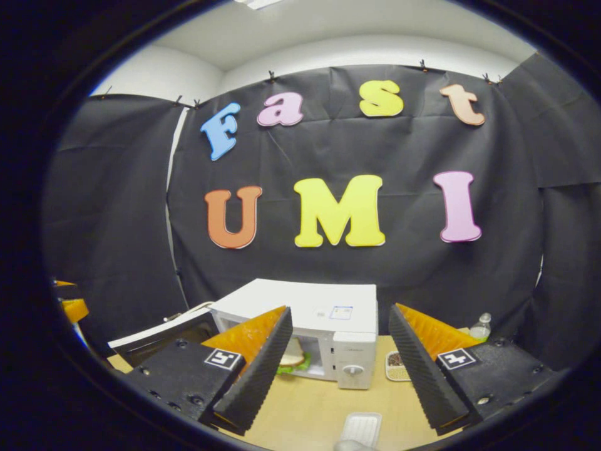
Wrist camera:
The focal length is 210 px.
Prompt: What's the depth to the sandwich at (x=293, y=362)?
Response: 42.2 centimetres

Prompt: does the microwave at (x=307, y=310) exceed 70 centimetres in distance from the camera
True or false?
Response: false

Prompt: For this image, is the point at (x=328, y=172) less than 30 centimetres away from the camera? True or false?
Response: false

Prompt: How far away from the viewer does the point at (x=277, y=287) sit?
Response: 59.5 centimetres

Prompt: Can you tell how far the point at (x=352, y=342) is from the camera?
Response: 30.0 centimetres

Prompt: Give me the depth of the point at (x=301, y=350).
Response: 47.1 centimetres

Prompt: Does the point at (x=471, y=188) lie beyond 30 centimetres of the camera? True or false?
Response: true

